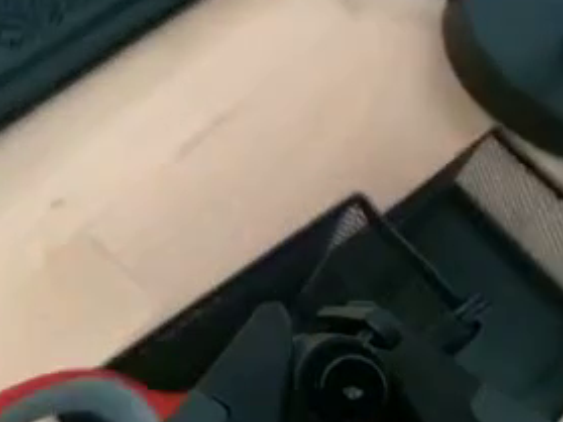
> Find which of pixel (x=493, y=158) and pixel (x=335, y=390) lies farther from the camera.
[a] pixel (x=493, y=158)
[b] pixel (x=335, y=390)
[a] pixel (x=493, y=158)
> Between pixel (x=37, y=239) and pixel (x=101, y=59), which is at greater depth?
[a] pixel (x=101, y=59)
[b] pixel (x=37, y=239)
[a] pixel (x=101, y=59)
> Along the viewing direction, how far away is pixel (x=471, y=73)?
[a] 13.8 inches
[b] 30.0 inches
[a] 13.8 inches
